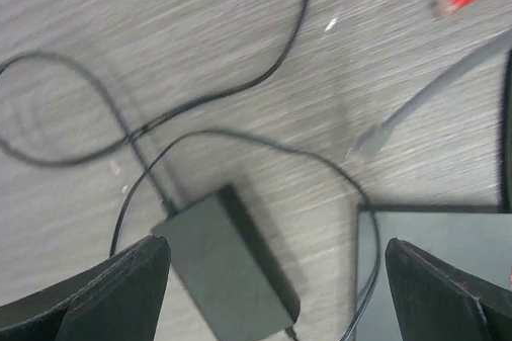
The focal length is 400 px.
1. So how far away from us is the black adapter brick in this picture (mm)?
265 mm
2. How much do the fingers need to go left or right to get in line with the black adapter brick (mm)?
left 38 mm
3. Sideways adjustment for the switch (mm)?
right 41 mm
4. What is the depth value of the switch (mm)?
102 mm
